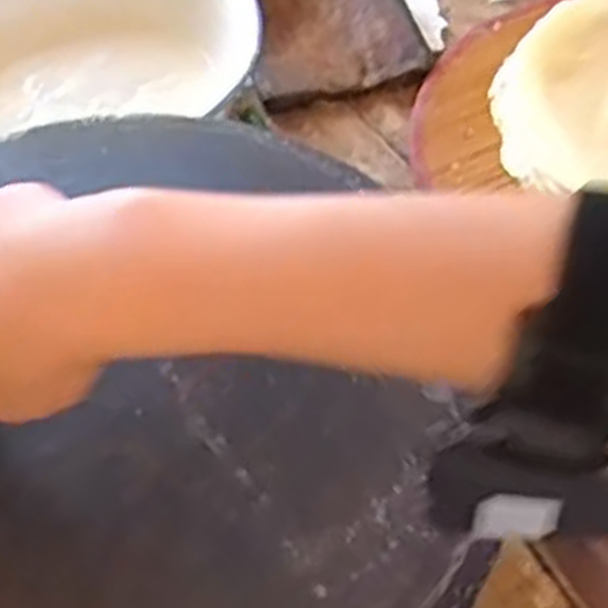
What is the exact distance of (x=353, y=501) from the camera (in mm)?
463

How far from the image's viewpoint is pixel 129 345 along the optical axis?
303 mm

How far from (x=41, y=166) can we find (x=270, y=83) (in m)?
0.321

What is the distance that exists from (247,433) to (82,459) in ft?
0.246

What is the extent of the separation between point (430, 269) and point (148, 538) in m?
0.218

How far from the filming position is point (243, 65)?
2.449 ft

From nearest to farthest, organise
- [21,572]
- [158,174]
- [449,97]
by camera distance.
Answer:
1. [21,572]
2. [158,174]
3. [449,97]

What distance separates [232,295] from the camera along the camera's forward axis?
29.9cm

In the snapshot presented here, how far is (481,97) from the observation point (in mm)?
832

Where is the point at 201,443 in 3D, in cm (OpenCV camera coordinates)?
(-4.6, 6.3, 47.8)

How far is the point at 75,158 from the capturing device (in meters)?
0.597

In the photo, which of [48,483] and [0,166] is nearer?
[48,483]

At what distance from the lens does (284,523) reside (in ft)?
1.498

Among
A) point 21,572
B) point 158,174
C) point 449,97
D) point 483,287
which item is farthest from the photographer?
point 449,97

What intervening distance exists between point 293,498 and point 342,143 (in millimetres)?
422

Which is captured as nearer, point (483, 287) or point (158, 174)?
point (483, 287)

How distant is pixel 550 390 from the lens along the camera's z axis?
291 millimetres

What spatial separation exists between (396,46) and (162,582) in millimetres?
565

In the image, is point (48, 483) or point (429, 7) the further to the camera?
point (429, 7)

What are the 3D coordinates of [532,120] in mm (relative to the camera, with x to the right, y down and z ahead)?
(173, -140, 803)

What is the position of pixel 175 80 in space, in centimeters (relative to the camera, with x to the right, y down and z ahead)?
(-9.9, -17.3, 80.7)

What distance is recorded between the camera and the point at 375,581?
446 millimetres

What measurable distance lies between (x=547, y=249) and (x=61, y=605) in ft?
0.857
